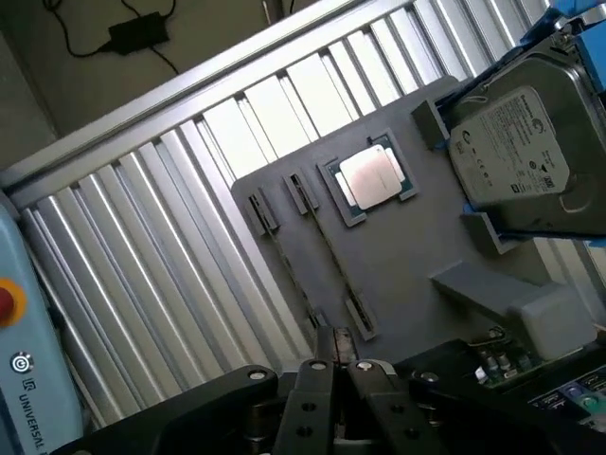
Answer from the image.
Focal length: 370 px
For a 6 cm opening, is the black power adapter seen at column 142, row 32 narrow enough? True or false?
false

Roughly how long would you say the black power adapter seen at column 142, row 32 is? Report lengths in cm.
~18.6 cm

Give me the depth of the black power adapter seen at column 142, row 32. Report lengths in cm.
~117.4 cm

